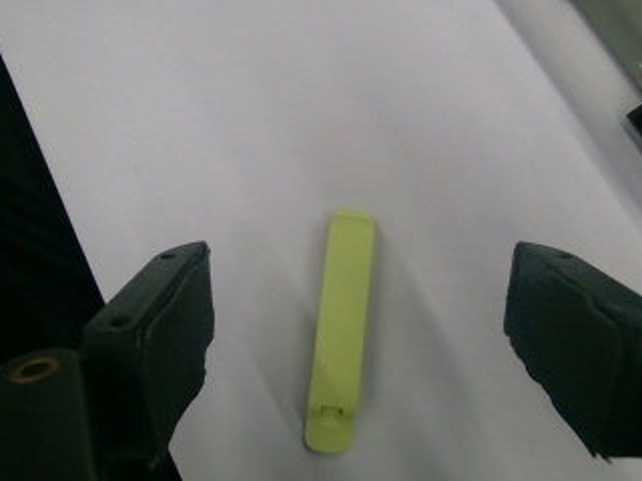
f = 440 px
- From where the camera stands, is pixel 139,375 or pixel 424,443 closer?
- pixel 139,375
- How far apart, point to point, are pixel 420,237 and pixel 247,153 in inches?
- approximately 2.4 in
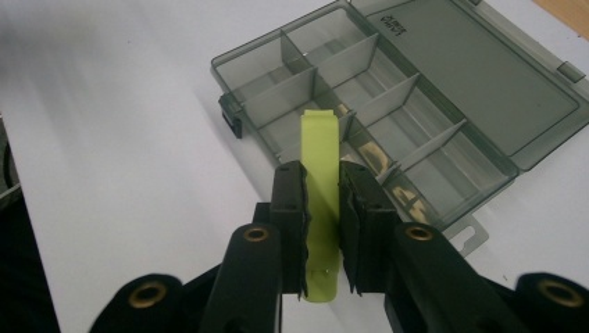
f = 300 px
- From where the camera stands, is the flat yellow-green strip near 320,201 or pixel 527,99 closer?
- the flat yellow-green strip near 320,201
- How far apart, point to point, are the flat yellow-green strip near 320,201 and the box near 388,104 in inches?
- approximately 6.9 in
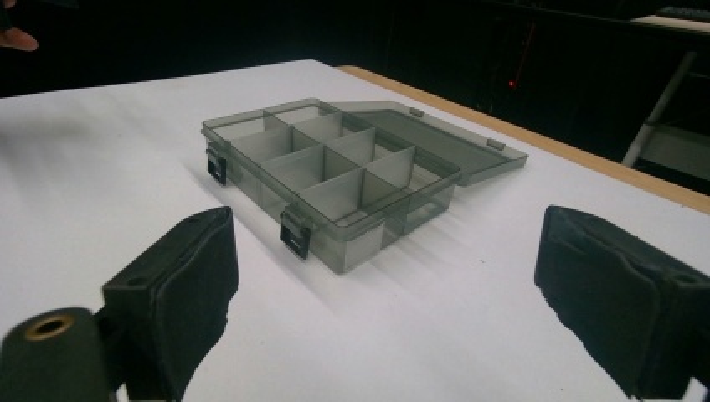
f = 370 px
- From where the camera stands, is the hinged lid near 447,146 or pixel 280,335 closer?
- pixel 280,335
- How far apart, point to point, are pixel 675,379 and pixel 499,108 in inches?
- approximately 87.5 in
